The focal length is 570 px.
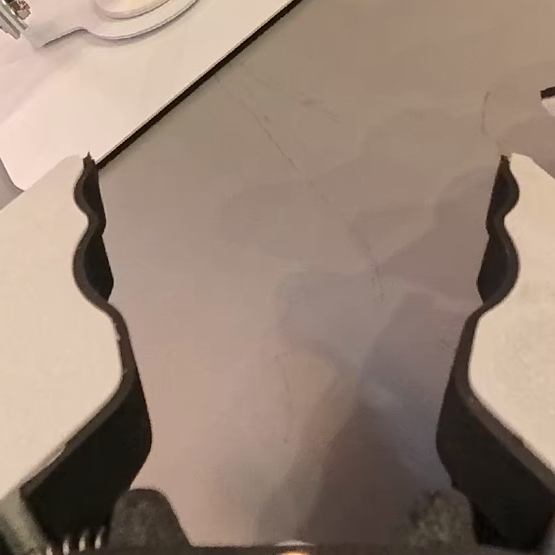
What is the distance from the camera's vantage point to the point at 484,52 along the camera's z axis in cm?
19.6

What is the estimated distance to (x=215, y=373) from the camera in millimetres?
188

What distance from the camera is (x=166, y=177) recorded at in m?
0.231

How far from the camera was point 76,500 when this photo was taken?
7.2 cm

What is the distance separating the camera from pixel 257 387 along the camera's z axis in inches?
7.13

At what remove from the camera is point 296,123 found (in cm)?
21.7
